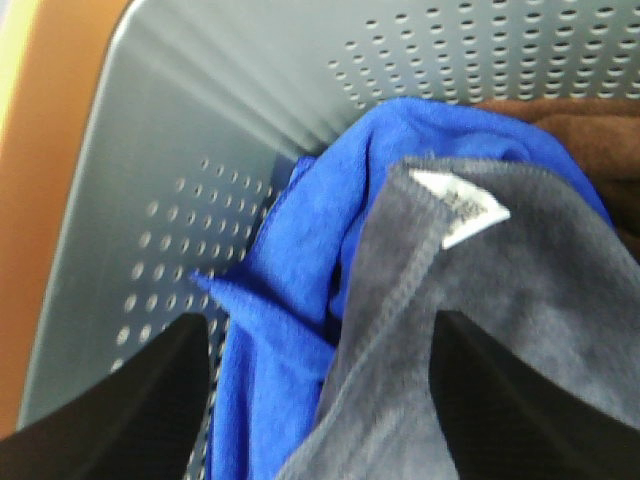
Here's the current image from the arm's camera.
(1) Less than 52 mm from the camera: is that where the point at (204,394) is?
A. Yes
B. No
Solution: B
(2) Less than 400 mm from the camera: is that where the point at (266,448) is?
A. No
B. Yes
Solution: B
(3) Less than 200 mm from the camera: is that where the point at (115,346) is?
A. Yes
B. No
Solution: A
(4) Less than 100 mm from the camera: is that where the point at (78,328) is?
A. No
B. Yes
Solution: A
